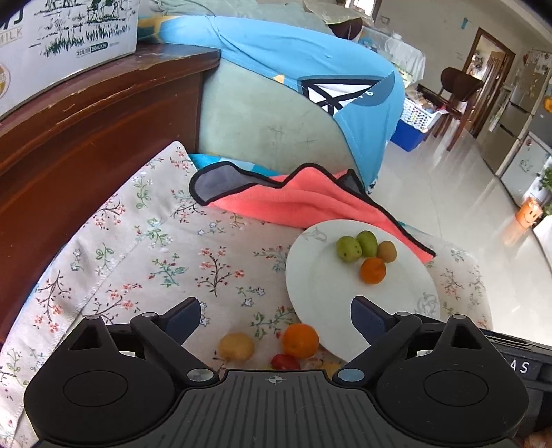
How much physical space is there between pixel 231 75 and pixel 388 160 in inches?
49.89

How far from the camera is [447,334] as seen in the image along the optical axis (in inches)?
2.68

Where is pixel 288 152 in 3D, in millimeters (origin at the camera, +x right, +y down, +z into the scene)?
(19, -140, 404)

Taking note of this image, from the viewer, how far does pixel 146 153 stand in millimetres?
302

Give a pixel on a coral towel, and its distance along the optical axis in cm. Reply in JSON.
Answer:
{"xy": [304, 203], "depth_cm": 33.4}

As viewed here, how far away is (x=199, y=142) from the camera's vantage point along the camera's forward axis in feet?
1.45

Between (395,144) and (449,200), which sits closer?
(449,200)

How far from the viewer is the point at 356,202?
1.145ft

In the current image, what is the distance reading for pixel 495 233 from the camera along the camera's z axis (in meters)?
1.21

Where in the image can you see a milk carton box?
(62, 38)

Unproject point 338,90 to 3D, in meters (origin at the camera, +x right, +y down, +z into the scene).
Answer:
(0.087, -0.207, 0.309)

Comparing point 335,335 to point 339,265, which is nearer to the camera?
point 335,335

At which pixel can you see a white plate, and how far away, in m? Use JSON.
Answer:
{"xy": [321, 293], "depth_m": 0.268}

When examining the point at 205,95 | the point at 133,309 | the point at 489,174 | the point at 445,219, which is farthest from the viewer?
the point at 489,174

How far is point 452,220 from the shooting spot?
3.663 feet

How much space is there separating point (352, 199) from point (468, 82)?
2.38 meters

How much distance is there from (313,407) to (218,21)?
0.46 meters

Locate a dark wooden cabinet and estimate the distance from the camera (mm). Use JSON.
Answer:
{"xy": [86, 138], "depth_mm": 189}

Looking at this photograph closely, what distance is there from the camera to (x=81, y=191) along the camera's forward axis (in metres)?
0.21

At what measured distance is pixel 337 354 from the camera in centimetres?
21.5

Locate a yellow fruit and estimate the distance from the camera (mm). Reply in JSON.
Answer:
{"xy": [236, 346], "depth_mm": 196}

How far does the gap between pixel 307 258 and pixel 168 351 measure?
9.19 inches
